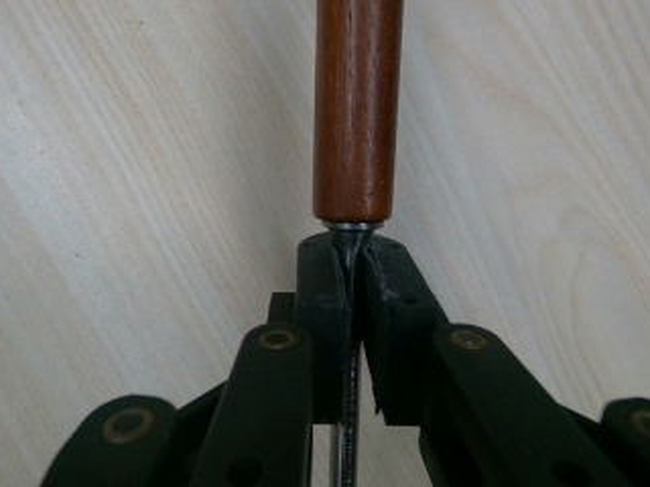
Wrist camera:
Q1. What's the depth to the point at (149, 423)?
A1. 2.2 in.

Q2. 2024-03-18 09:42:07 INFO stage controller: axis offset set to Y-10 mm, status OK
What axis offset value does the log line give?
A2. Y-10 mm

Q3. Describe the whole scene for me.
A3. A dark two-fingered gripper is closed around the metal part of a tool with a smooth, reddish-brown wooden handle. Behind it is a pale surface with a light wood-grain pattern. Nothing else is in view.

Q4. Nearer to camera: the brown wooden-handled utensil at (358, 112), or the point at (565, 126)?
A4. The brown wooden-handled utensil at (358, 112).

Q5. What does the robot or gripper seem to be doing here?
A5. It seems to be gripping a utensil by the thin metal part just below its handle.

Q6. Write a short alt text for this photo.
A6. A black gripper holds a wooden-handled metal utensil against a pale wood-grain surface.

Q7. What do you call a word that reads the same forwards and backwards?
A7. A word that reads the same in both directions is called a palindrome.

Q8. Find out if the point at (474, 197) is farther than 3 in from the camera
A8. Yes.

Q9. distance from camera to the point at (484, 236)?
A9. 5.7 in.

